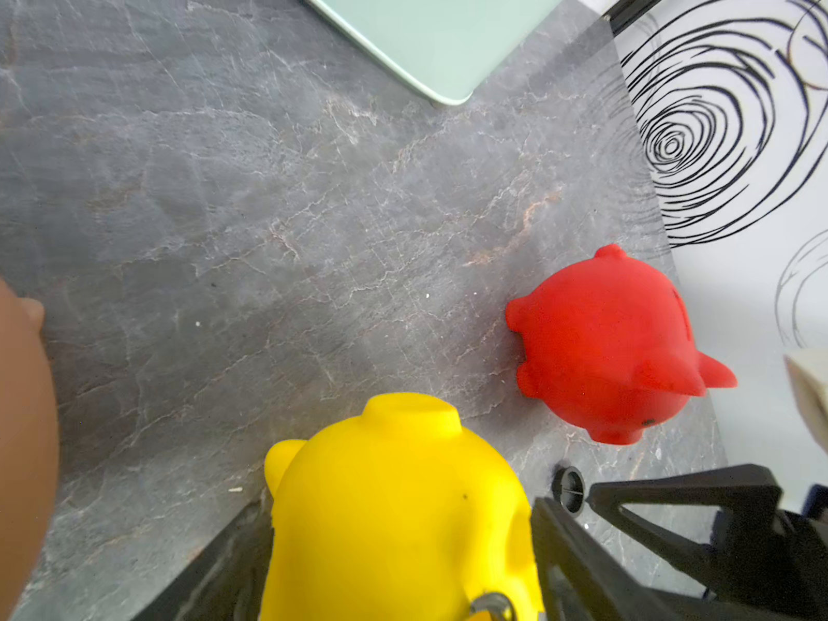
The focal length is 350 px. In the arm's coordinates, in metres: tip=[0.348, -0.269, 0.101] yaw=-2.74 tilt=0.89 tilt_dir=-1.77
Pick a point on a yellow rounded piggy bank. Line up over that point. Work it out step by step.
Yellow rounded piggy bank: at (400, 512)
Where the gripper would land: (399, 510)
Error right in the picture ~ 0.001 m
Error up in the picture ~ 0.000 m
Picture right, in the arm's axes = (cos(yaw), sin(yaw)) = (cos(-2.74), sin(-2.74)) = (-0.920, -0.391)
Picture up, in the arm's axes = (-sin(yaw), cos(yaw)) = (0.391, -0.920)
Move = error right * picture right + error up * picture up = 0.001 * (-0.920, -0.391) + 0.000 * (0.391, -0.920) = (-0.001, 0.000) m
New position = tip + move = (0.348, -0.269) + (-0.001, 0.000) = (0.347, -0.269) m
Length of the move = sqrt((-0.001)**2 + 0.000**2) = 0.001 m
Lined up already (within 0.02 m)? 0.001 < 0.02, so yes
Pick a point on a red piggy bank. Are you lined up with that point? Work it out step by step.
Red piggy bank: at (615, 367)
Where the gripper would land: (399, 510)
Error right in the picture ~ 0.165 m
Error up in the picture ~ 0.045 m
Picture right, in the arm's axes = (cos(yaw), sin(yaw)) = (cos(-2.74), sin(-2.74)) = (-0.920, -0.391)
Picture up, in the arm's axes = (-sin(yaw), cos(yaw)) = (0.391, -0.920)
Move = error right * picture right + error up * picture up = 0.165 * (-0.920, -0.391) + 0.045 * (0.391, -0.920) = (-0.134, -0.106) m
New position = tip + move = (0.348, -0.269) + (-0.134, -0.106) = (0.214, -0.375) m
Length of the move = sqrt((-0.134)**2 + (-0.106)**2) = 0.171 m
Lined up (within 0.02 m)? 0.171 >= 0.02, so no
